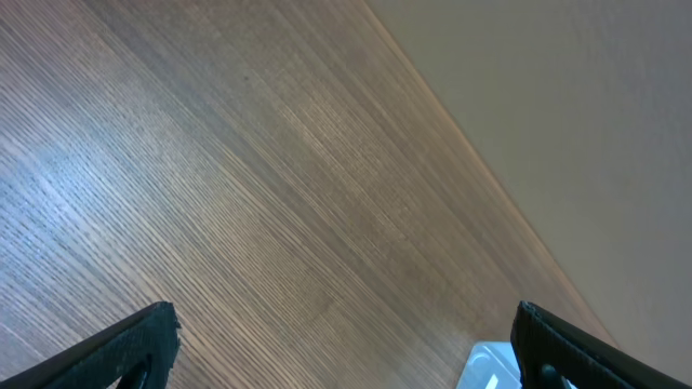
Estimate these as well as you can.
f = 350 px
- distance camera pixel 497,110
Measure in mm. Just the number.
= 417
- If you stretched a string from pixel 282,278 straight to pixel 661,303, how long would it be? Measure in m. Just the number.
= 0.476
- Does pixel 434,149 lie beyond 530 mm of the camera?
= No
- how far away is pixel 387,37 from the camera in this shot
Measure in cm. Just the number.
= 43.4
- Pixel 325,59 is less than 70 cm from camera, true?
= Yes
